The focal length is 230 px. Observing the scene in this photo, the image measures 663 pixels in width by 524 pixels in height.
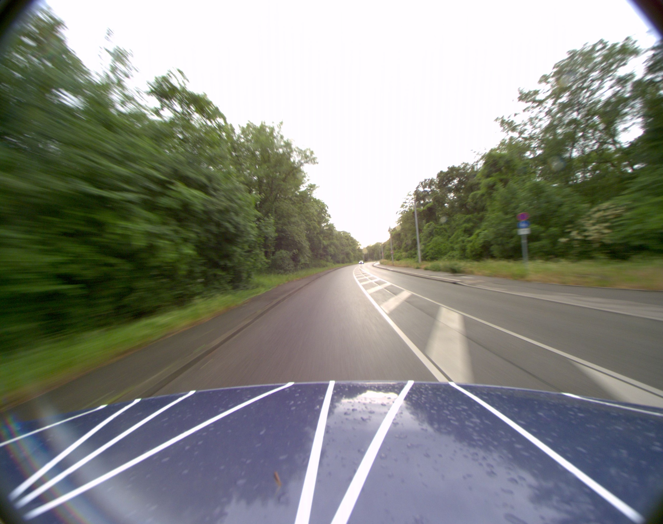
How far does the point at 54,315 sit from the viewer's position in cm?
484

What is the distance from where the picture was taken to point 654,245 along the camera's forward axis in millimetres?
10991

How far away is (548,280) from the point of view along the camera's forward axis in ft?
36.1

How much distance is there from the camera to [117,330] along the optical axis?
6401 mm

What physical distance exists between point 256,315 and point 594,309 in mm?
9827

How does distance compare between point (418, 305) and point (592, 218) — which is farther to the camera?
point (592, 218)

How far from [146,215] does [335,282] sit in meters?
13.7

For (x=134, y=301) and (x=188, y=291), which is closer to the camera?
(x=134, y=301)

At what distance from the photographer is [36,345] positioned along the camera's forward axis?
15.2ft

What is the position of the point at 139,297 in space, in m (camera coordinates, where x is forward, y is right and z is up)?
(6.24, -5.17, -0.89)

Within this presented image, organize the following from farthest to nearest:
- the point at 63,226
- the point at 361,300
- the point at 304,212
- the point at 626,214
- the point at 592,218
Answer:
the point at 304,212, the point at 592,218, the point at 626,214, the point at 361,300, the point at 63,226

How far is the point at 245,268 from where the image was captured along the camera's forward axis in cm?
1220

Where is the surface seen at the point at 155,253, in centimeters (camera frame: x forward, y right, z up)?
(662, -503, 32)

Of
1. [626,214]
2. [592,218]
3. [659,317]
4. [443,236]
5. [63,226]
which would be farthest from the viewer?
[443,236]

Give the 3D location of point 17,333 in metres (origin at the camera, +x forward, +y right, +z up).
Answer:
(4.28, -5.80, -1.26)

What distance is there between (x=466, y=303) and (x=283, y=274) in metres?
15.8

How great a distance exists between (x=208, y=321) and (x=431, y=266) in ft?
73.8

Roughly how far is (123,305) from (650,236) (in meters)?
21.5

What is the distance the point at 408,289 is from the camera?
12853 mm

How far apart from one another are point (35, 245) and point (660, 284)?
57.1 feet

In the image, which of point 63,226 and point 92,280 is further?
point 92,280

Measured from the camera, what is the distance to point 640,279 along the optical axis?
8670 mm

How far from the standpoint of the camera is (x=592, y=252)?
13964 millimetres
